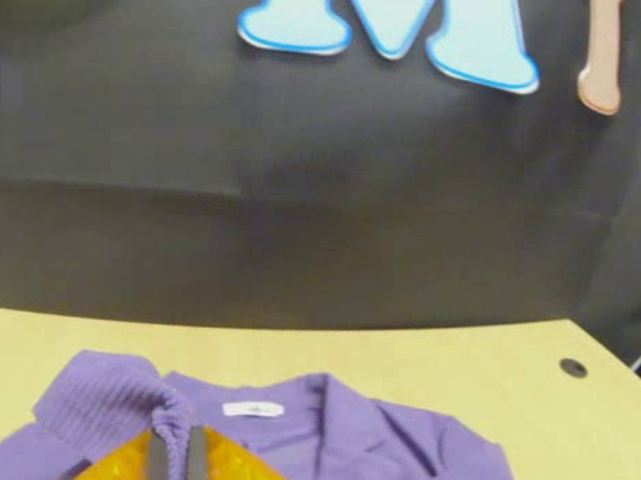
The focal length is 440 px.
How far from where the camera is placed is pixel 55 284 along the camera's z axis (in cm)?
49.5

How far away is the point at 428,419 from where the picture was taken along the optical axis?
0.414m

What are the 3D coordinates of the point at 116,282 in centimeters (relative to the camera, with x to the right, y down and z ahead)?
(-26.1, 6.4, 51.4)

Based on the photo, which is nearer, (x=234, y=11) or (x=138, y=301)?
(x=234, y=11)

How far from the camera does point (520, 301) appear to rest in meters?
0.687

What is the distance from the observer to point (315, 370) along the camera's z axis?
50.7 centimetres

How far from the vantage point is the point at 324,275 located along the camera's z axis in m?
0.574

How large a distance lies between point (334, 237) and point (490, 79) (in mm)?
310

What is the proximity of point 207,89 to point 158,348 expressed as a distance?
350mm

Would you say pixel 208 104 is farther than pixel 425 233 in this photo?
No

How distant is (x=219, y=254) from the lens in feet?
1.730

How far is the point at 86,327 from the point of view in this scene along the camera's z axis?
482 millimetres

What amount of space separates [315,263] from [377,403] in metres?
0.219

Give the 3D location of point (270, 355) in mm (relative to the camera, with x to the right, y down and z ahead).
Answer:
(-56, 161, 518)

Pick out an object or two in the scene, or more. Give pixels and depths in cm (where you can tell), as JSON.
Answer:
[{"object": "garment", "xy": [393, 471], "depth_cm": 33.8}, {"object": "cuff", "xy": [108, 403]}]

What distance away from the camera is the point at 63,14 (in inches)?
14.24

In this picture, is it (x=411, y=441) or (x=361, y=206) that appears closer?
(x=411, y=441)

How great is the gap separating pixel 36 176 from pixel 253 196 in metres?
0.266
